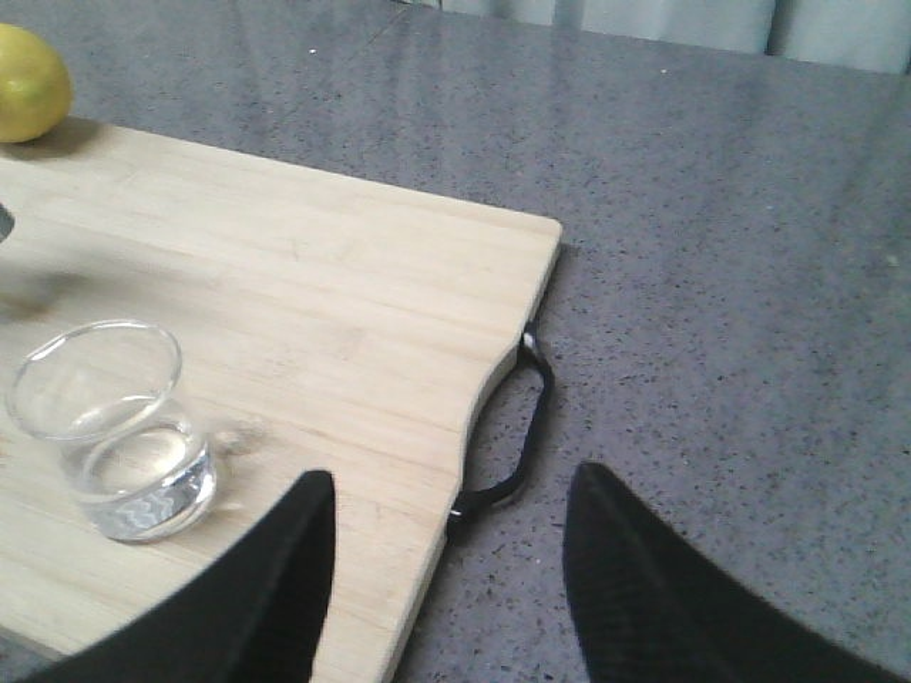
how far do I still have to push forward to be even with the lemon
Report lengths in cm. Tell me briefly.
31.3 cm in the pointing direction.
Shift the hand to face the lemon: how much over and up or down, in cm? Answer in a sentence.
Slide 23.0 cm to the left and 5.6 cm up.
